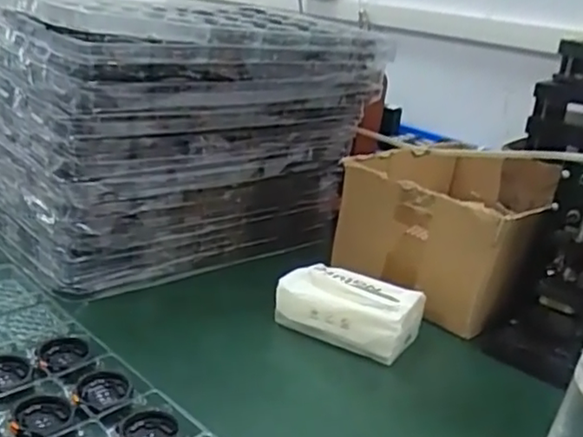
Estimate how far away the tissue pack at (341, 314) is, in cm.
67.6
